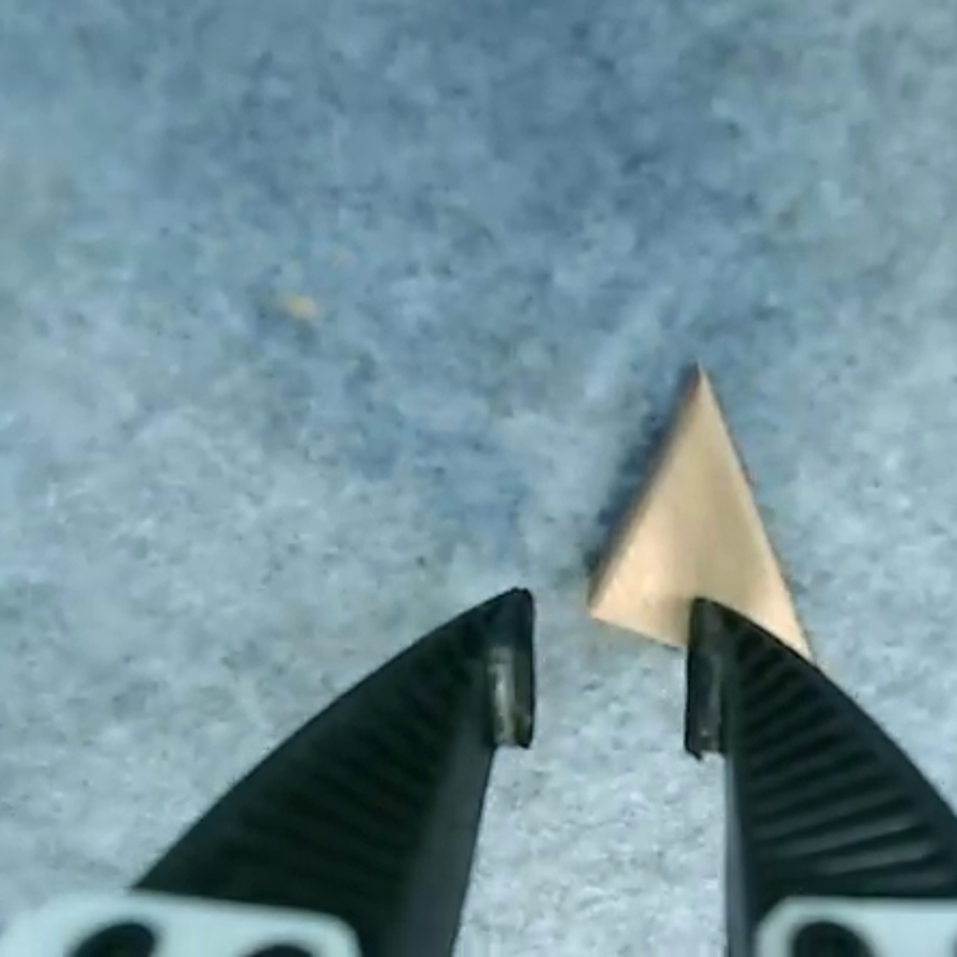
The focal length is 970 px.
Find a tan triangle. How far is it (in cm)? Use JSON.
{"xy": [692, 524], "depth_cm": 12.0}
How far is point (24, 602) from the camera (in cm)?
13.5
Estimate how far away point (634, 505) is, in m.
0.121
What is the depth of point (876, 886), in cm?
8.0
